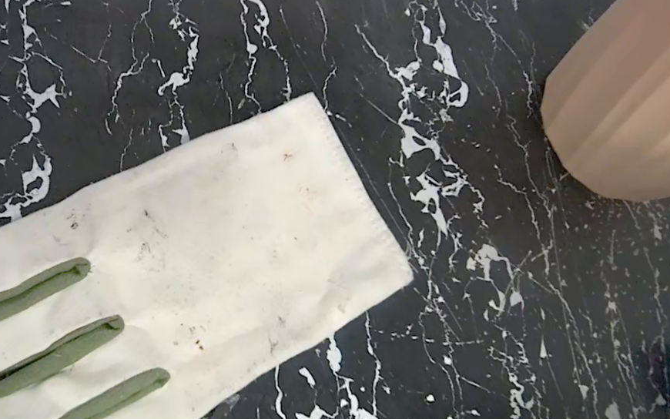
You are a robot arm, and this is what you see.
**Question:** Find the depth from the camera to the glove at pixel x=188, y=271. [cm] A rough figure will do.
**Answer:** 28

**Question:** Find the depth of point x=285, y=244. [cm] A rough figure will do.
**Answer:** 31

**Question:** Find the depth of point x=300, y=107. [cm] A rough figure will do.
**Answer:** 33

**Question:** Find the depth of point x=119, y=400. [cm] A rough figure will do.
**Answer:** 24

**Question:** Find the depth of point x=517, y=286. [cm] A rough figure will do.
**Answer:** 37

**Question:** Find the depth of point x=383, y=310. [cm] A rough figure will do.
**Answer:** 33

